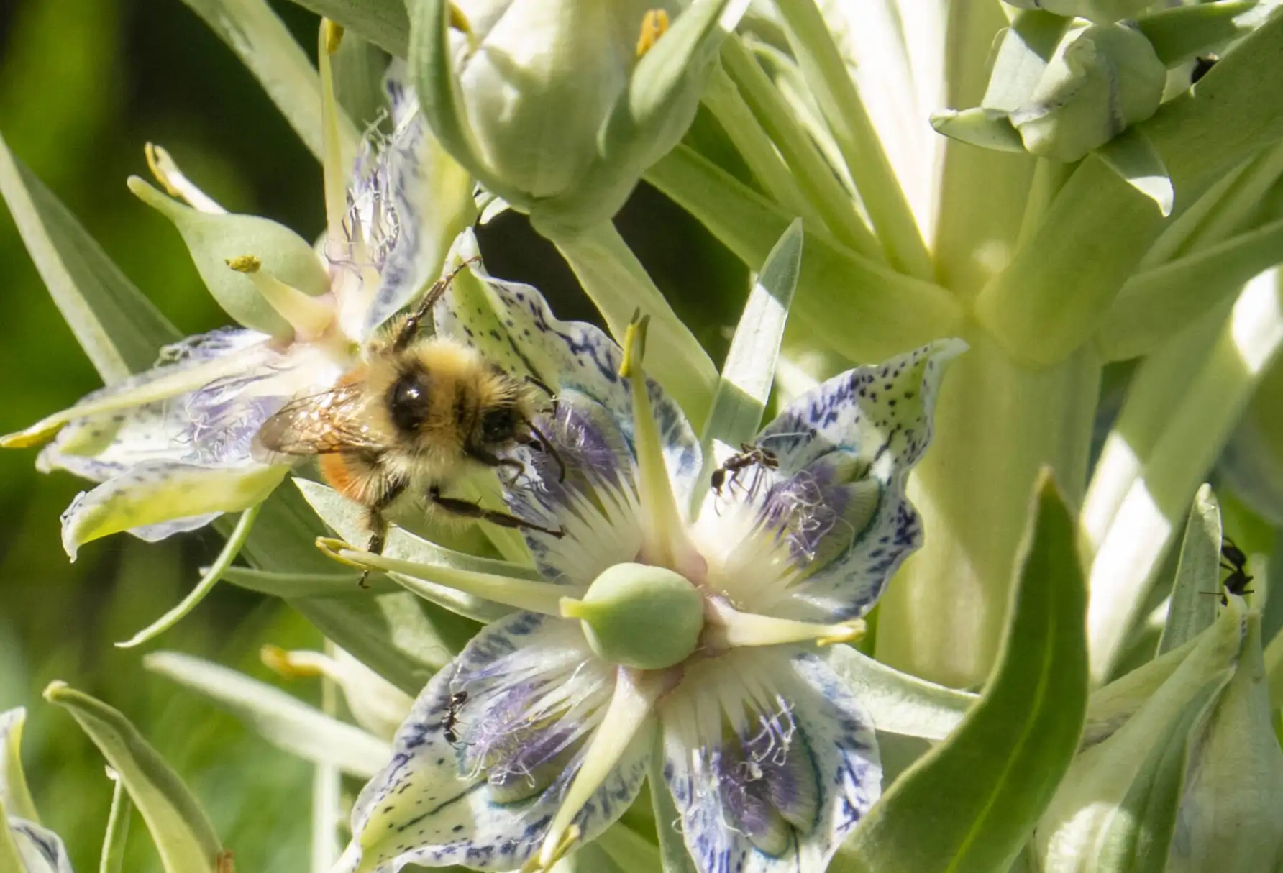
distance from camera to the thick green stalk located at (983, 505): 15.1 centimetres
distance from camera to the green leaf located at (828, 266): 14.6 centimetres
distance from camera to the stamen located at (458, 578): 13.6 centimetres
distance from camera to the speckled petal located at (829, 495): 13.7 centimetres
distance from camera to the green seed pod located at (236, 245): 14.8 centimetres
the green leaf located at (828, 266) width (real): 0.5 centimetres
